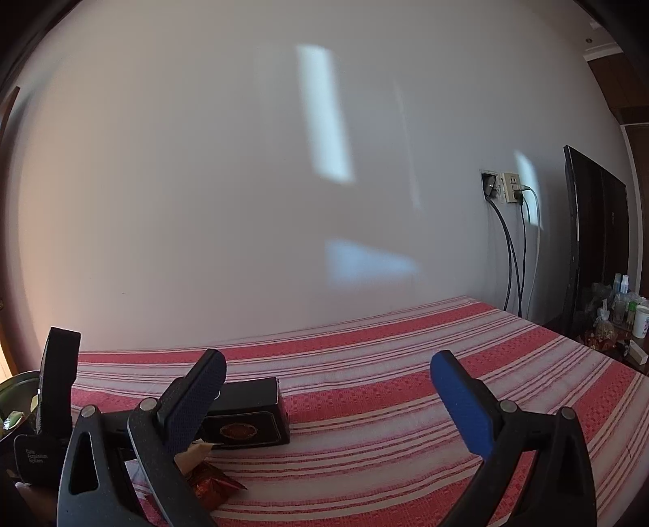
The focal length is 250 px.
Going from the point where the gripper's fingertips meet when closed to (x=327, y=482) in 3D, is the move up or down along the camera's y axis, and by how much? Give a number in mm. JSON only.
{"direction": "down", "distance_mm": 130}

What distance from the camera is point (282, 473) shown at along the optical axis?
0.546 ft

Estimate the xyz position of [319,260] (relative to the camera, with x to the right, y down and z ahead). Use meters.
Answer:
(-0.014, -0.036, 0.484)

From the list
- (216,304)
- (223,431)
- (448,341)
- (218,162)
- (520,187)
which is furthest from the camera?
(520,187)

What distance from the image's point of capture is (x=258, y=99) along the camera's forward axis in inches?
15.86

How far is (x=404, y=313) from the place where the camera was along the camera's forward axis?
1.659 feet

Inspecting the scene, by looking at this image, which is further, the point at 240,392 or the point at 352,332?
the point at 352,332

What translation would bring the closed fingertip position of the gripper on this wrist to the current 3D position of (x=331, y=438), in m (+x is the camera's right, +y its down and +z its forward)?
(0.004, 0.119, 0.078)

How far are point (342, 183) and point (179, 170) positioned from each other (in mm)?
335

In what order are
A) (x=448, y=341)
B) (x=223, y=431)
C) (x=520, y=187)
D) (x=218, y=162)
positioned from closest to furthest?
(x=223, y=431) < (x=448, y=341) < (x=218, y=162) < (x=520, y=187)

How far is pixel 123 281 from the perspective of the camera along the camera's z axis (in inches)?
16.71

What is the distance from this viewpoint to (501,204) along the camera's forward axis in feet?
1.740

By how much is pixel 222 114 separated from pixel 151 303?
426 mm

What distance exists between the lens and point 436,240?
0.516 m

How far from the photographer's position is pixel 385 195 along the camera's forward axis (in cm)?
48.0

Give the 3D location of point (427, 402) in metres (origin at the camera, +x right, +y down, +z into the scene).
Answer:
(0.110, 0.135, 0.234)

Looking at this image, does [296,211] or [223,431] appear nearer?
[223,431]

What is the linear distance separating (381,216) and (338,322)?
0.233m

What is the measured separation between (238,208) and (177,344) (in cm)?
32.3

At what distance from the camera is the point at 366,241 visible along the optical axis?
1.611ft

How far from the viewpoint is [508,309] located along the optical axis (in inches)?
23.27

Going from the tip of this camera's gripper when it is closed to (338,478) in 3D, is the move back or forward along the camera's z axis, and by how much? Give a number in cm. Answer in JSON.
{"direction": "forward", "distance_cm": 2.8}

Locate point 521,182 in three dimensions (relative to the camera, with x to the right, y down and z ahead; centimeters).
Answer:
(57.8, -28.7, 53.1)

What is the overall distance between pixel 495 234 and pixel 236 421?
2.226ft

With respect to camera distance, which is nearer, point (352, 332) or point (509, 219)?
point (352, 332)

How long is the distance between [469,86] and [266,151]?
596mm

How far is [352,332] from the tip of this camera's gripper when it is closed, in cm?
33.6
